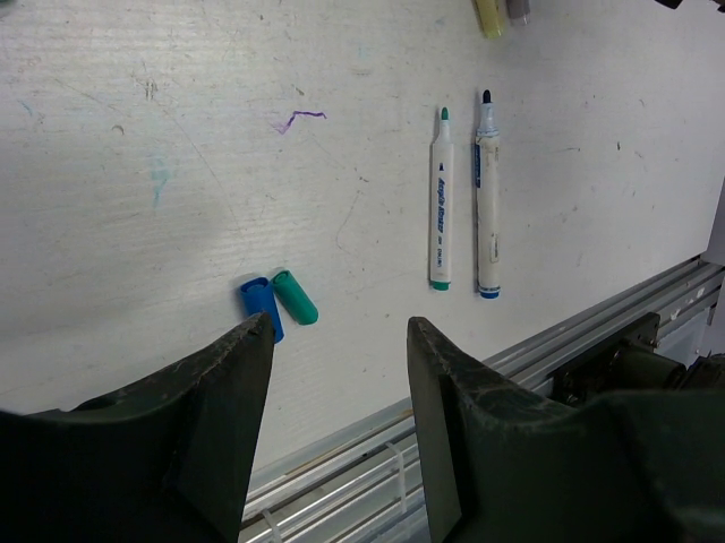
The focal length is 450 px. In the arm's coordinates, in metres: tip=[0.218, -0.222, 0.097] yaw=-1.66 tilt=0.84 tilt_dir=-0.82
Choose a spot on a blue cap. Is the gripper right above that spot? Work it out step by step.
Blue cap: pixel (257, 293)
Spot straight below the gripper: (238, 269)
Offset right in the picture ≈ 0.004 m
Offset up in the picture ≈ -0.010 m
Picture right, in the arm's axes = (cos(yaw), sin(yaw)) = (cos(-1.66), sin(-1.66)) = (-0.089, -0.996)
Picture up, in the arm's axes = (-sin(yaw), cos(yaw)) = (0.996, -0.089)
Move = offset right × picture right + offset up × picture up = 0.004 × (-0.089, -0.996) + (-0.010) × (0.996, -0.089) = (-0.010, -0.003) m
Target = tip + move = (0.218, -0.222) + (-0.010, -0.003) = (0.208, -0.225) m
Length of the move = √((-0.010)² + (-0.003)²) = 0.010 m
Lined up (within 0.02 m)? 0.010 < 0.02, so yes
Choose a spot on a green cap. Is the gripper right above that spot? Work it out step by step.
Green cap: pixel (288, 289)
Spot straight below the gripper: (238, 269)
Offset right in the picture ≈ 0.021 m
Offset up in the picture ≈ -0.011 m
Picture right, in the arm's axes = (cos(yaw), sin(yaw)) = (cos(-1.66), sin(-1.66)) = (-0.089, -0.996)
Picture up, in the arm's axes = (-sin(yaw), cos(yaw)) = (0.996, -0.089)
Move = offset right × picture right + offset up × picture up = 0.021 × (-0.089, -0.996) + (-0.011) × (0.996, -0.089) = (-0.013, -0.020) m
Target = tip + move = (0.218, -0.222) + (-0.013, -0.020) = (0.205, -0.242) m
Length of the move = √((-0.013)² + (-0.020)²) = 0.024 m
Lined up (within 0.02 m)? 0.024 ≥ 0.02, so no
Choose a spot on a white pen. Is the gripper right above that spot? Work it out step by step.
White pen: pixel (487, 135)
Spot straight below the gripper: (238, 269)
Offset right in the picture ≈ 0.157 m
Offset up in the picture ≈ 0.062 m
Picture right, in the arm's axes = (cos(yaw), sin(yaw)) = (cos(-1.66), sin(-1.66)) = (-0.089, -0.996)
Picture up, in the arm's axes = (-sin(yaw), cos(yaw)) = (0.996, -0.089)
Move = offset right × picture right + offset up × picture up = 0.157 × (-0.089, -0.996) + 0.062 × (0.996, -0.089) = (0.048, -0.162) m
Target = tip + move = (0.218, -0.222) + (0.048, -0.162) = (0.266, -0.384) m
Length of the move = √(0.048² + (-0.162)²) = 0.169 m
Lined up (within 0.02 m)? 0.169 ≥ 0.02, so no
